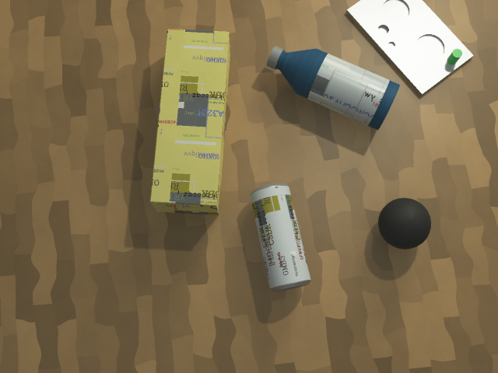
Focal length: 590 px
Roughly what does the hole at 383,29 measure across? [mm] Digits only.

16

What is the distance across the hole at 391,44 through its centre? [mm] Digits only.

10

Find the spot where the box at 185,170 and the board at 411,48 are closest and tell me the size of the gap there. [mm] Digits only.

183

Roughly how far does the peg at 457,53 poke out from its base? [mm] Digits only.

23

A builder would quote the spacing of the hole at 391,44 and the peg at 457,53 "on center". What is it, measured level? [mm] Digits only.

89

